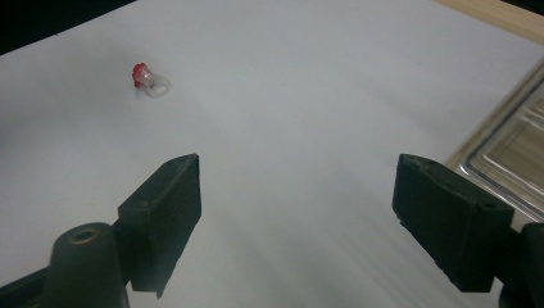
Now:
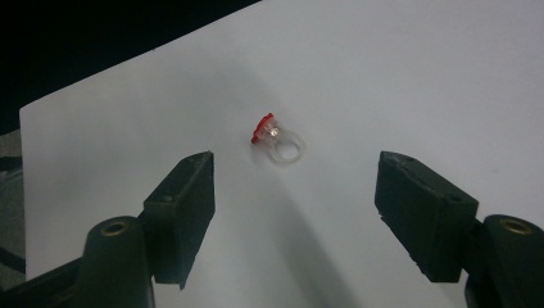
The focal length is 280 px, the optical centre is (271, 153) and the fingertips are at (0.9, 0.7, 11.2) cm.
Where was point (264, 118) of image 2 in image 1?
[138, 65]
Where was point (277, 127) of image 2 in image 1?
[150, 72]
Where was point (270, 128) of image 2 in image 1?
[144, 72]
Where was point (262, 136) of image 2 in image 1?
[139, 79]
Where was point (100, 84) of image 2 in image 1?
[10, 62]
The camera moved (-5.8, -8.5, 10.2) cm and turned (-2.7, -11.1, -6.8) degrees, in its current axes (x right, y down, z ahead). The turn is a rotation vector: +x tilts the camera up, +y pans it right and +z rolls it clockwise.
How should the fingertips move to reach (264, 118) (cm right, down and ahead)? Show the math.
Match in image 1: (138, 65)
Lens distortion: small
Corrected for the turn = (138, 65) rotated by (2.7, 11.1, 6.8) degrees = (209, 45)
Shift in y = 45 − 118 = -73 px
Pixels from centre = 45 − 153 = -108 px
Depth = (focal length × move down − pixels from centre × move ahead) ÷ shift = (280 × (-8.5) − (-108) × 10.2) ÷ (-73) = (-2380 − (-1101.6)) ÷ (-73) = -1278.4 ÷ (-73) = 17.5 cm
Right of the camera = (x − centre x) × depth ÷ focal length = (264 − 271) × 17.5 ÷ 280 = -0.4 cm
Down from the camera = (y − centre y) × depth ÷ focal length = (118 − 153) × 17.5 ÷ 280 = -2.2 cm
From the fingertips = (right, down, depth) − fingertips = (-0.4, -2.2, 17.5) − (0.9, 0.7, 11.2) = (-1.3, -2.9, 6.3) cm
Is that point where the fingertips would close? no
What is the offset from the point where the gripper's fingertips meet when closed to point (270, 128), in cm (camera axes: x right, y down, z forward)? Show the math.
Match in image 1: (144, 72)
Lens distortion: small
Corrected for the turn = (144, 72) rotated by (2.7, 11.1, 6.8) degrees = (214, 52)
Shift in y = 52 − 128 = -76 px
Pixels from centre = 52 − 153 = -101 px
Depth = (focal length × move down − pixels from centre × move ahead) ÷ shift = (280 × (-8.5) − (-101) × 10.2) ÷ (-76) = (-2380 − (-1030.2)) ÷ (-76) = -1349.8 ÷ (-76) = 17.8 cm
Right of the camera = (x − centre x) × depth ÷ focal length = (270 − 271) × 17.8 ÷ 280 = -0.1 cm
Down from the camera = (y − centre y) × depth ÷ focal length = (128 − 153) × 17.8 ÷ 280 = -1.6 cm
From the fingertips = (right, down, depth) − fingertips = (-0.1, -1.6, 17.8) − (0.9, 0.7, 11.2) = (-1.0, -2.3, 6.6) cm
Is that point where the fingertips would close? no
